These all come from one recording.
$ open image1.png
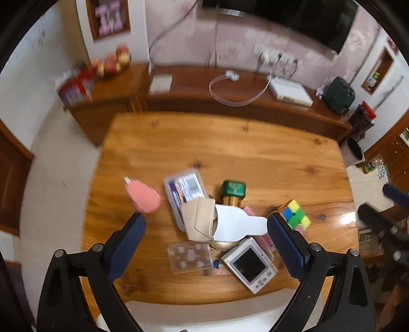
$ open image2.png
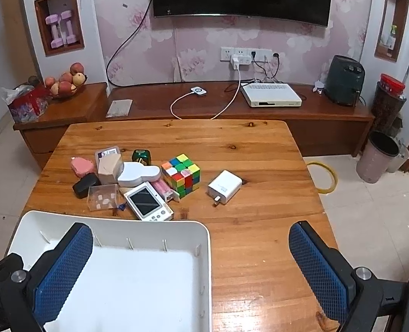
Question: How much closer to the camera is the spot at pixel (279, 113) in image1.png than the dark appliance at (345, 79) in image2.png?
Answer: 31.3 cm

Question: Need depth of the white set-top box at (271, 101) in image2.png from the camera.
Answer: Roughly 122.1 cm

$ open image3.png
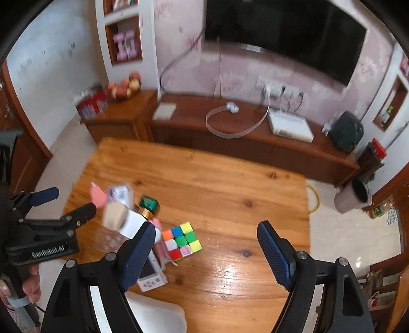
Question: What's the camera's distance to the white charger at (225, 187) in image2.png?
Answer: Roughly 44.6 cm

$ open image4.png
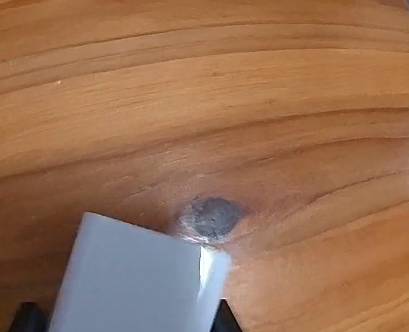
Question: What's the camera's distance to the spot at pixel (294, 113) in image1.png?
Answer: Roughly 87.2 cm

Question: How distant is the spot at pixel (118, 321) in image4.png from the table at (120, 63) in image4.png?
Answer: Roughly 9.7 cm

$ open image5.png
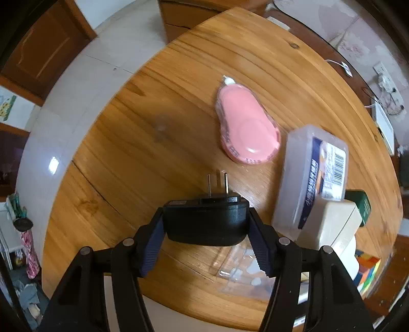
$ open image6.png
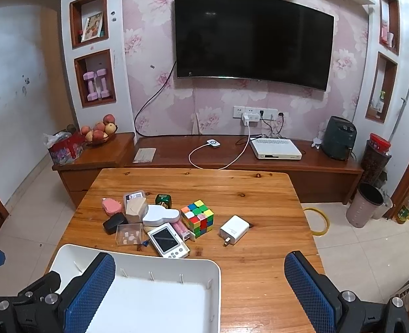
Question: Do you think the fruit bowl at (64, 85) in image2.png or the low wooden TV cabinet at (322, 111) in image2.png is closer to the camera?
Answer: The fruit bowl

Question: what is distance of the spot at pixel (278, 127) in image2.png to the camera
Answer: Roughly 63.9 cm

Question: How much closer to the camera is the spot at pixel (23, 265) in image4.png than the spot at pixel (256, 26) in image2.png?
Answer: 110.4 cm

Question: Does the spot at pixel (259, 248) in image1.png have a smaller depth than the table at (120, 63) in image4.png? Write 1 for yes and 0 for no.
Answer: 0

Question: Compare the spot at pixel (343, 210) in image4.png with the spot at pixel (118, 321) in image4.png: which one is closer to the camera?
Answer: The spot at pixel (118, 321) in image4.png

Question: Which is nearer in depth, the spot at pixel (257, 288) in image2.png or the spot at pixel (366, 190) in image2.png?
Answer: The spot at pixel (257, 288) in image2.png

